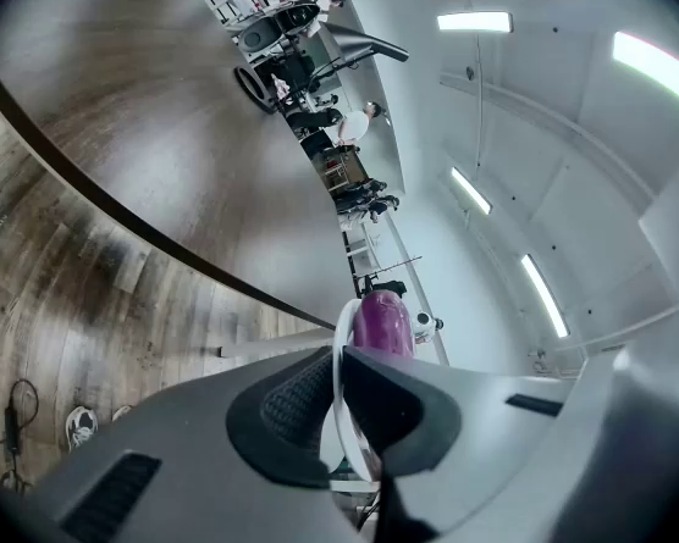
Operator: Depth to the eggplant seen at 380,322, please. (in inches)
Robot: 5.0
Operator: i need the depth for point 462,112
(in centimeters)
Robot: 239.1
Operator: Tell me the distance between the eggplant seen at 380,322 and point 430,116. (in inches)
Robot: 192.6
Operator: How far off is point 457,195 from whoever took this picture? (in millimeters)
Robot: 3900
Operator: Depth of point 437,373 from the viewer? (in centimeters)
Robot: 7.1
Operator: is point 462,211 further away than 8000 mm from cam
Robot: no
